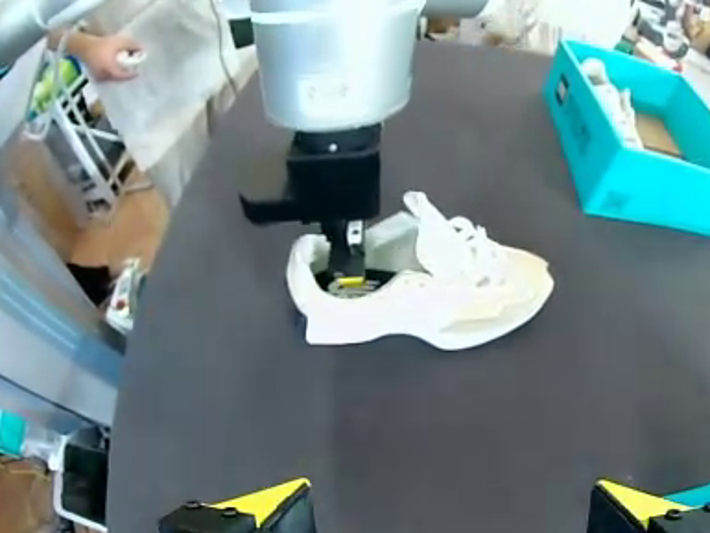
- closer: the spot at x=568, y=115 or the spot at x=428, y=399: spot at x=428, y=399
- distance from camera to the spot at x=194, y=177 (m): 0.647
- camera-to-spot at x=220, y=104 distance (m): 0.973
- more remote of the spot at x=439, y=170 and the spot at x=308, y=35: spot at x=439, y=170
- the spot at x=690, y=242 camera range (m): 0.458
